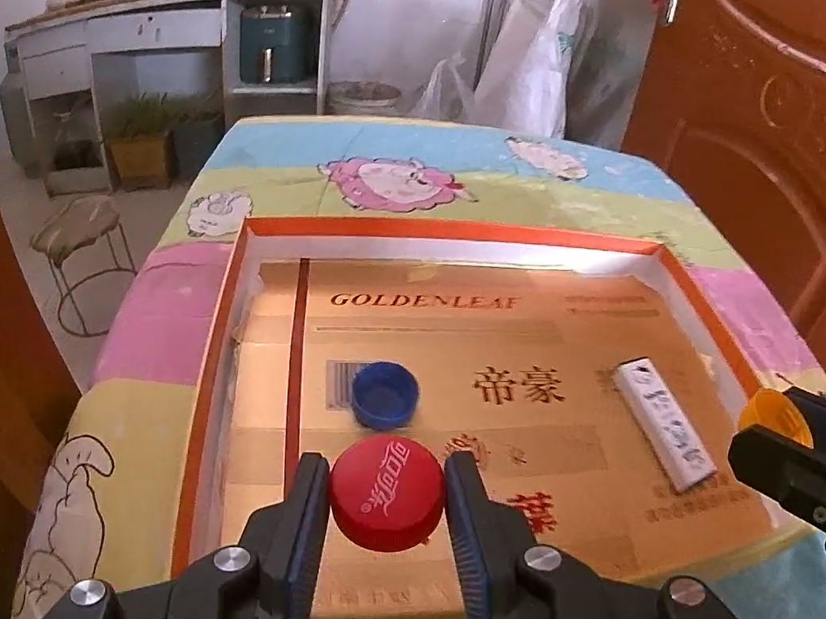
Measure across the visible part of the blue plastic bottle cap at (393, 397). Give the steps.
Real size ~ 3.1 cm
Opposite edges: (349, 397), (419, 397)
Apparent size = 419 - 349 = 70 px
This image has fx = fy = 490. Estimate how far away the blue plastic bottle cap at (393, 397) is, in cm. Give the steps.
Depth = focal length * real size / apparent size = 490 * 3.1 / 70 = 21.7 cm
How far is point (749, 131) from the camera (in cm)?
58.4
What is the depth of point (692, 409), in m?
0.242
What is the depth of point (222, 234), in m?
0.325
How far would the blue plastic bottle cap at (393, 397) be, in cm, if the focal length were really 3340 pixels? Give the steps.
Depth = focal length * real size / apparent size = 3340 * 3.1 / 70 = 147.9 cm
